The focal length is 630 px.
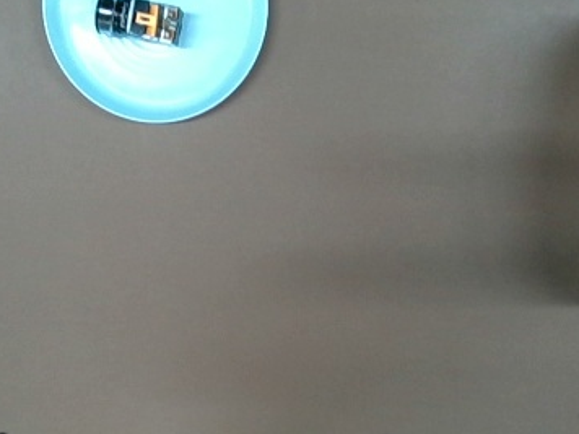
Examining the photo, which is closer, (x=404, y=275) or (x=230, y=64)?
(x=230, y=64)

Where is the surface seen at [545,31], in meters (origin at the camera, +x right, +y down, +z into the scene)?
(0.216, -0.158, 0.558)

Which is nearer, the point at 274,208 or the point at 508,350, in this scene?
the point at 274,208

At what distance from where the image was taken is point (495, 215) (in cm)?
58.6

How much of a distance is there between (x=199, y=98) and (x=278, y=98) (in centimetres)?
6.9

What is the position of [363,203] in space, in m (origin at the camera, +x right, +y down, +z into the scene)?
(0.065, -0.011, 0.575)

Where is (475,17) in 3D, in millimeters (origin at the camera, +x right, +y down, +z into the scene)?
(156, -169, 552)

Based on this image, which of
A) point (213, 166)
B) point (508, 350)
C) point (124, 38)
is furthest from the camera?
point (508, 350)

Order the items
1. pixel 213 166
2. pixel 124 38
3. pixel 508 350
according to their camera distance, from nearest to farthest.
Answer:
1. pixel 124 38
2. pixel 213 166
3. pixel 508 350

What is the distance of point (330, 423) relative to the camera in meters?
0.614

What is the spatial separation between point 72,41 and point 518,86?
0.384 m

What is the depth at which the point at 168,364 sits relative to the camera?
59.1 centimetres

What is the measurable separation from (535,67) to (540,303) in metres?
0.215

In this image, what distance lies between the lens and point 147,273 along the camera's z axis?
1.879ft

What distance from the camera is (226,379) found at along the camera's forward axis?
598 millimetres

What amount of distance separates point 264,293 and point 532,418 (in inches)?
11.50

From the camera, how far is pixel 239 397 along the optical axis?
603mm

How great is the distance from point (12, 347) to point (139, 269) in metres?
0.147

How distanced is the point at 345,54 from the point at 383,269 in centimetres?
19.5

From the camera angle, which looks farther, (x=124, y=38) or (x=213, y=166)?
(x=213, y=166)

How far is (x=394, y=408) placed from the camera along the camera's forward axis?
616mm

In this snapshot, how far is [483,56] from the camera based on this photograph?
558 mm

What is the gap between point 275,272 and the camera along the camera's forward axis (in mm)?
581
